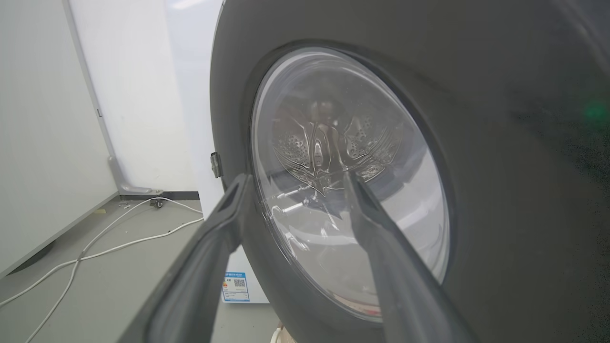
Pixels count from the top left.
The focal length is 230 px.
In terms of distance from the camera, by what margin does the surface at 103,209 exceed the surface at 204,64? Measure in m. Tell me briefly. The surface at 103,209 sits 0.725 metres further back.
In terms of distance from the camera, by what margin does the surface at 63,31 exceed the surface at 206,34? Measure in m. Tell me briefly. The surface at 63,31 sits 0.453 metres further back.
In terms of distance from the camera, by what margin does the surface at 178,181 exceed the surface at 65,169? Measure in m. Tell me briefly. The surface at 178,181 sits 0.272 metres further back.
